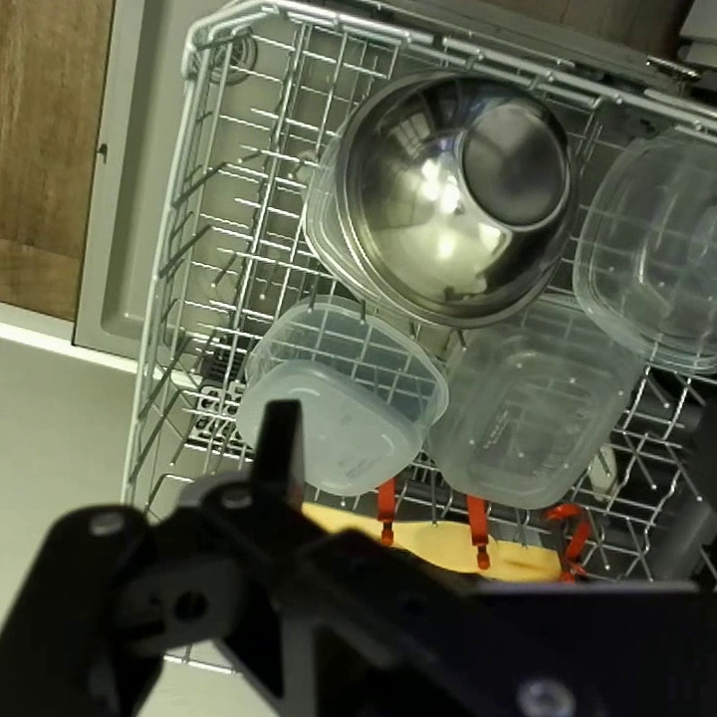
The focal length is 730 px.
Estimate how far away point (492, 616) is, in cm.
8.0
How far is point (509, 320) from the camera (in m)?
0.561
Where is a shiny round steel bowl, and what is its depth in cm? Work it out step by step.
Pixel: (440, 214)
Opposite edges: (321, 159), (565, 230)
Size in pixels = sqrt((565 - 321)^2 + (230 - 159)^2) = 254 px
Actual size: about 18.1 cm
Depth = focal length * actual size / size in pixels = 730 * 18.1 / 254 = 52.0 cm
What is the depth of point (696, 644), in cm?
8.7
